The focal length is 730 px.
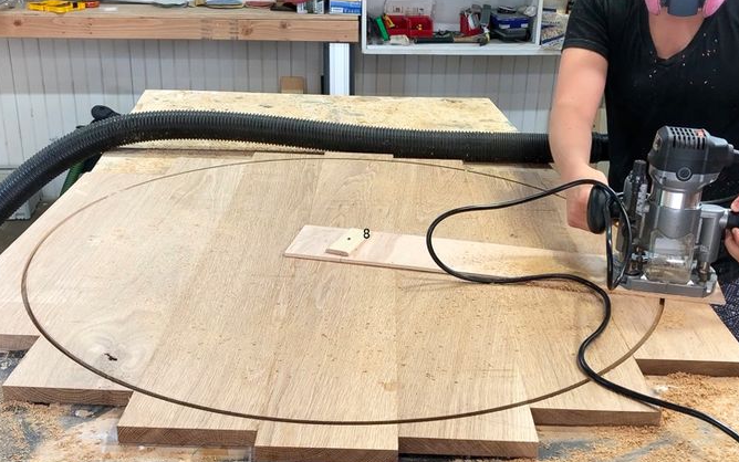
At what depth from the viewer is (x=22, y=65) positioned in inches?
150

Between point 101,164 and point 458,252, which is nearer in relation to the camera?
point 458,252

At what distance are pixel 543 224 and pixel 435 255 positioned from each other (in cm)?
33

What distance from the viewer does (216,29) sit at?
3.26 meters

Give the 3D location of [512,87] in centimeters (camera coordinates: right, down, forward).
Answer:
(78, -78, 399)

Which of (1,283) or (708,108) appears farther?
(708,108)

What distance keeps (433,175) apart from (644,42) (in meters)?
0.55

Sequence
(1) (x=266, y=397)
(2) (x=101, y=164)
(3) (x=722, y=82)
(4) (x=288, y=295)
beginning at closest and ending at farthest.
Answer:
(1) (x=266, y=397) < (4) (x=288, y=295) < (3) (x=722, y=82) < (2) (x=101, y=164)

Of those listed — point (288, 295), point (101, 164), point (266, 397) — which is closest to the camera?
point (266, 397)

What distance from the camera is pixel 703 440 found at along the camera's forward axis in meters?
0.89

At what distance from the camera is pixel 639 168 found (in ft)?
3.58

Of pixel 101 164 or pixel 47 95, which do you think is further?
pixel 47 95

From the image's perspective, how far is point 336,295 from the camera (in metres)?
1.17

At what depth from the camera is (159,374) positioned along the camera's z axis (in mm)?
956

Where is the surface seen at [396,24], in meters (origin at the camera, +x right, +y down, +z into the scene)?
(0.13, -0.99, 3.52)

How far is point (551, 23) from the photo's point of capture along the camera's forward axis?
354cm

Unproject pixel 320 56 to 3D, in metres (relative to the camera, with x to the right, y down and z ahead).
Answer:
(-0.26, -0.91, 3.84)

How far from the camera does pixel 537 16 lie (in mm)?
3495

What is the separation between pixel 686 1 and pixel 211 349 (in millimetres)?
1018

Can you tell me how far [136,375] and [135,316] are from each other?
157 millimetres

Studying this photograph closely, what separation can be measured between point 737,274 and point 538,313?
58 centimetres

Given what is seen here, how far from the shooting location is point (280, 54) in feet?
12.6

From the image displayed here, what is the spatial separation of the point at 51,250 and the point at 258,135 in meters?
0.71
